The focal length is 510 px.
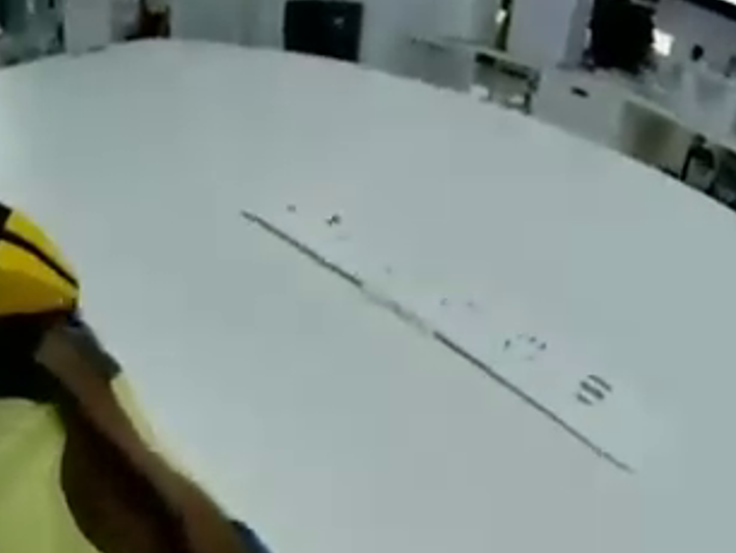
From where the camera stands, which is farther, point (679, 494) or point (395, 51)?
point (395, 51)

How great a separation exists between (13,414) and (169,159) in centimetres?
32.5

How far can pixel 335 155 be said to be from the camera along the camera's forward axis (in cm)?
47.8

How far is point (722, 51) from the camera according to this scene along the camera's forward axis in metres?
5.530

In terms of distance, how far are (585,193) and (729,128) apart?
5.532 ft

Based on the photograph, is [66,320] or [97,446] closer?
[97,446]

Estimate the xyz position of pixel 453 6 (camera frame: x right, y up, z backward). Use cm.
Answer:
(41.6, 137.2, -227.4)

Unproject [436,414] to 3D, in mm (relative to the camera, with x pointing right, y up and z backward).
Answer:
(29, -58, -208)

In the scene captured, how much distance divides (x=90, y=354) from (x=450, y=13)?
101.25 inches

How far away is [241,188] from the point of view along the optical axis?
0.393 meters

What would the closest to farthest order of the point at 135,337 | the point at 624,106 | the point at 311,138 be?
the point at 135,337 → the point at 311,138 → the point at 624,106

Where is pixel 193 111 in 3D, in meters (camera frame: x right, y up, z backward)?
(-0.218, 0.219, -0.608)

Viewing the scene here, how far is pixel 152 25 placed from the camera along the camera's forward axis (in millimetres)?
6536

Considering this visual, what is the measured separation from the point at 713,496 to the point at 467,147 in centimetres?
44.9

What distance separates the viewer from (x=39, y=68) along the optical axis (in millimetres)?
1178

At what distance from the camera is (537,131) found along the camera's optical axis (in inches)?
27.59

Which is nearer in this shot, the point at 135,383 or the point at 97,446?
the point at 97,446

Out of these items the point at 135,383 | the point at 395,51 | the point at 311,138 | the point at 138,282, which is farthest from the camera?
the point at 395,51

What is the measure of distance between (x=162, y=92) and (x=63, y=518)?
2.379 ft

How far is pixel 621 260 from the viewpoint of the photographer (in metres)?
0.366

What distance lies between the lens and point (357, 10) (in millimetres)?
2463

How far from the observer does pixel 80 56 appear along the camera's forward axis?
4.332 feet

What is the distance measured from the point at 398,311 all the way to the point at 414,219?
11.8 cm
